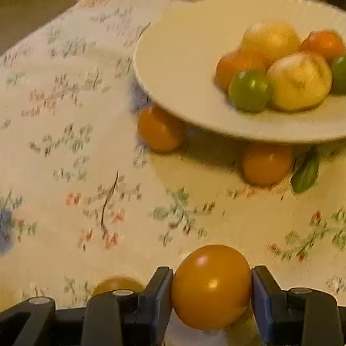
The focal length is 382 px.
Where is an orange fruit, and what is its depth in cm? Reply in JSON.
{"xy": [212, 286], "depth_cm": 13.3}
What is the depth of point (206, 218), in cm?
23.1
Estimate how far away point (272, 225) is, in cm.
22.6
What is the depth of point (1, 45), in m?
1.095
